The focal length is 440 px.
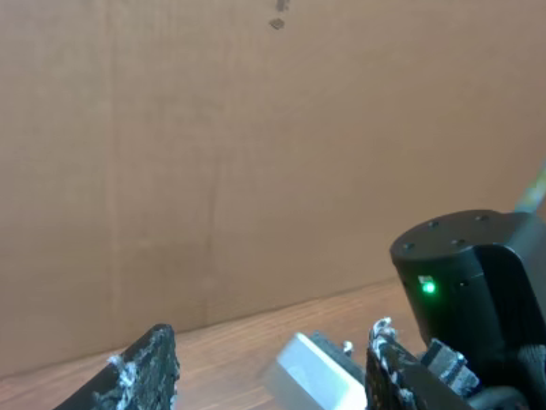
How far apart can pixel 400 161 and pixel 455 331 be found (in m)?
0.543

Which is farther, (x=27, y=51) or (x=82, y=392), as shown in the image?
(x=27, y=51)

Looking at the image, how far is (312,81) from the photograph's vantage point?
55.1 centimetres

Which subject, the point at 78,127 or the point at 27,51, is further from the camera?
the point at 78,127

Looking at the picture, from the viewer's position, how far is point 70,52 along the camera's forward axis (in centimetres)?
42.4

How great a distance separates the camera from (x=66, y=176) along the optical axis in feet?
1.652

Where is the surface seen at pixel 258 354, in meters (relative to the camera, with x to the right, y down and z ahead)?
(-0.025, 0.252, 0.752)

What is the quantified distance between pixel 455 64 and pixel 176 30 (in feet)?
1.319

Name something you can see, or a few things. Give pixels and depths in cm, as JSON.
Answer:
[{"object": "plain cardboard wall", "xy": [112, 111], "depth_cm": 47.7}]

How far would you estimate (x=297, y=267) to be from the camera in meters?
0.778

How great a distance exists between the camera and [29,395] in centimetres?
64.5

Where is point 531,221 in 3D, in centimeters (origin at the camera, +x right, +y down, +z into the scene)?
(11.7, 0.7, 19.7)

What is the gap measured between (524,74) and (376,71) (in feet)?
0.960

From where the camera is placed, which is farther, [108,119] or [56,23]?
[108,119]

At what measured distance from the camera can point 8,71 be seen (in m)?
0.414

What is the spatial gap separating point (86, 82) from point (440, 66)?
46.4 centimetres

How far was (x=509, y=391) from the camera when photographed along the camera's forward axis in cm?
18.4

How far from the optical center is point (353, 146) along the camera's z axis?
65.1 cm
